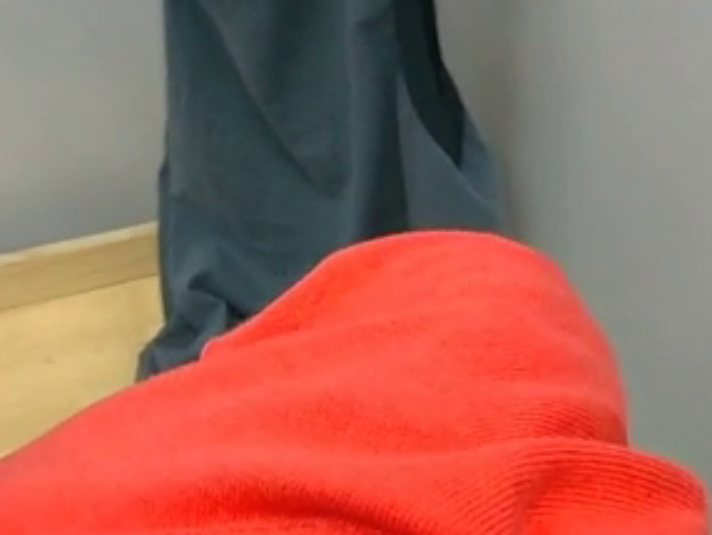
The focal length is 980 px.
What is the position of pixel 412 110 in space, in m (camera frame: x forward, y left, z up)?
(0.624, -0.037, 0.099)

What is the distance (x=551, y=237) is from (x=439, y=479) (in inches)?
21.74

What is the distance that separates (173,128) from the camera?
74.7 centimetres

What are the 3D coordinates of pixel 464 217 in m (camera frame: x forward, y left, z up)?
(0.660, -0.074, 0.034)

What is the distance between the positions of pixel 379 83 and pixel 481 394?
0.52 m

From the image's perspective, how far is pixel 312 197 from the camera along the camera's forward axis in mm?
740

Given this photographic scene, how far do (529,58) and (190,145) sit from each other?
26.8cm

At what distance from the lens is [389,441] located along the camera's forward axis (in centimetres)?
11.4

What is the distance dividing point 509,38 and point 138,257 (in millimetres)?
421

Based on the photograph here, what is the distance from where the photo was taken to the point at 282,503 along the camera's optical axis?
0.333 ft

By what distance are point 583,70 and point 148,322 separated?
47.7cm

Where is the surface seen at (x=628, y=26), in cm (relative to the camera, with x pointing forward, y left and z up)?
(46.9, -13.4, 12.0)

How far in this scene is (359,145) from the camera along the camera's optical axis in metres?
0.66

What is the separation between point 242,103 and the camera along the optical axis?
27.96 inches

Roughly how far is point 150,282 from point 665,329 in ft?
1.75

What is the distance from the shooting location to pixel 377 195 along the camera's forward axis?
68.6 cm

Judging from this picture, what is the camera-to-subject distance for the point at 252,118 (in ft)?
2.35

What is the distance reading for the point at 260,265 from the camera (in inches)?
30.39
